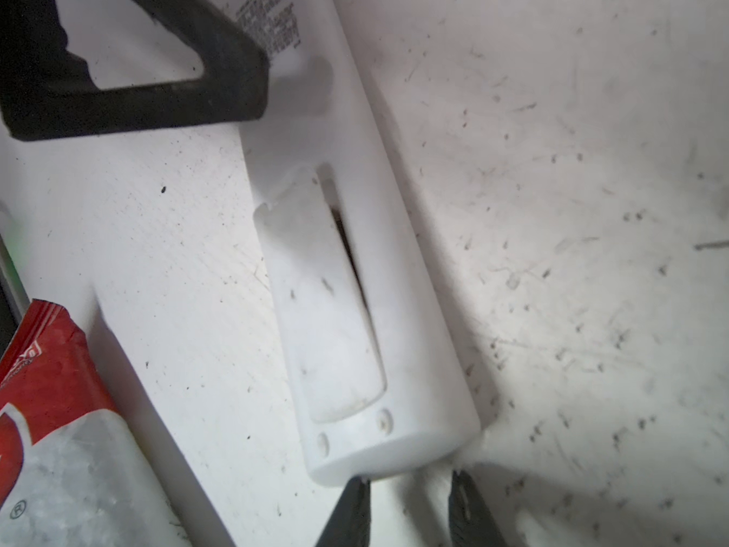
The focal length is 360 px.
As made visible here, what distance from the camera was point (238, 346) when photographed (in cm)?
14.8

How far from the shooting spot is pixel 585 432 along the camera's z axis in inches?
3.10

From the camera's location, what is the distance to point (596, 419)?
0.256 ft

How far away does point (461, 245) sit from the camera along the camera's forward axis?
0.10m

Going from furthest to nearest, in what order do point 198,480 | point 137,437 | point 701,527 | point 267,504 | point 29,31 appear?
point 137,437 > point 198,480 > point 267,504 > point 29,31 > point 701,527

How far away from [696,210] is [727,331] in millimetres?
25

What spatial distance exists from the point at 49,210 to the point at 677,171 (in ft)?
1.12

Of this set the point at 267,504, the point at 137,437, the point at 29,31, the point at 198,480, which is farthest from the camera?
the point at 137,437

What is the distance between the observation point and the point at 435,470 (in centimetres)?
9.9

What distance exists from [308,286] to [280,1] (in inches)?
3.89

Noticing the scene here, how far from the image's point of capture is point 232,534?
0.14 m

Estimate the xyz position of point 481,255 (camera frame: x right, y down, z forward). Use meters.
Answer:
(0.033, -0.005, 0.098)

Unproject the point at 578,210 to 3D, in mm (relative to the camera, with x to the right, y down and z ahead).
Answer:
(53, -15, 85)

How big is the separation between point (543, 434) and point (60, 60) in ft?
0.51

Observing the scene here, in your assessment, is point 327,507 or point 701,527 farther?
point 327,507

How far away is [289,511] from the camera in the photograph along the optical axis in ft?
0.41

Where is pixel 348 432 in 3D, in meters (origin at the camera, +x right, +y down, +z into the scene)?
(-0.003, 0.036, 0.088)

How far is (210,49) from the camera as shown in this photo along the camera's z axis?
0.09 m

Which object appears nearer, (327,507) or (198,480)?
(327,507)

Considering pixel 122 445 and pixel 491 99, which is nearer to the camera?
pixel 491 99

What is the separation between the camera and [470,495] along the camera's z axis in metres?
0.08

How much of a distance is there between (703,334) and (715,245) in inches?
0.71

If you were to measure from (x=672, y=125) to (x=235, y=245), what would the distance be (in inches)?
5.80
